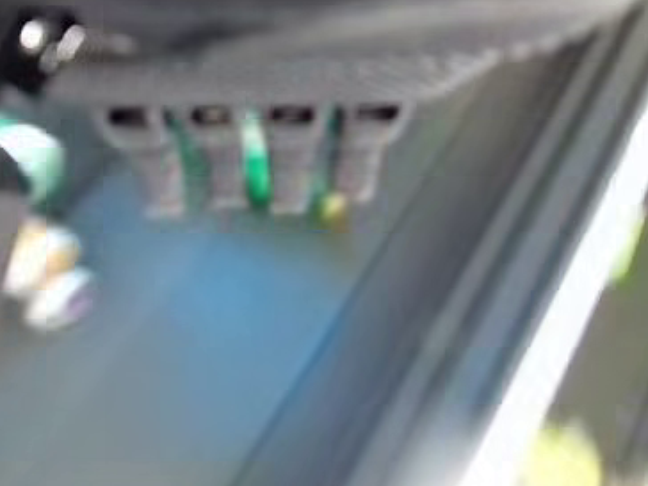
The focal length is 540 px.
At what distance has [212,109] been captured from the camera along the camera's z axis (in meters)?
0.095

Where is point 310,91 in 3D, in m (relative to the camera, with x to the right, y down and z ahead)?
(-0.003, -0.023, 0.079)

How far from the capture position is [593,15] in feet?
0.181

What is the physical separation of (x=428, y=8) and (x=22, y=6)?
0.040m

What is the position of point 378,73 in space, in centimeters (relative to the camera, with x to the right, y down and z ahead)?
(0.7, -2.5, 7.7)

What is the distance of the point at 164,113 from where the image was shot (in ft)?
0.337

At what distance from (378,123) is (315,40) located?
5.9cm

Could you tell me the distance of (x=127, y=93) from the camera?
0.079 m

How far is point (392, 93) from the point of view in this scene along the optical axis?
0.082 metres

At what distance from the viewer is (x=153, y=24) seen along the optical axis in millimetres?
54

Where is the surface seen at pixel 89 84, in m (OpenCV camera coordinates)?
(-0.035, -0.024, 0.075)

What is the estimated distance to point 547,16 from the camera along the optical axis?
0.055 meters

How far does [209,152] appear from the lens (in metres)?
0.118

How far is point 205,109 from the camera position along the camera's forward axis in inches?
3.76
